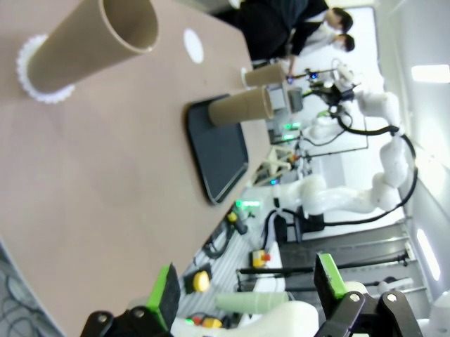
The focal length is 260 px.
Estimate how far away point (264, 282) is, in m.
1.252
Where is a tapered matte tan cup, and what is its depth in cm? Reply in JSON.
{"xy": [249, 105], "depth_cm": 60.9}
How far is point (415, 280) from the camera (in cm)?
295.6
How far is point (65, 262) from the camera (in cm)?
26.3
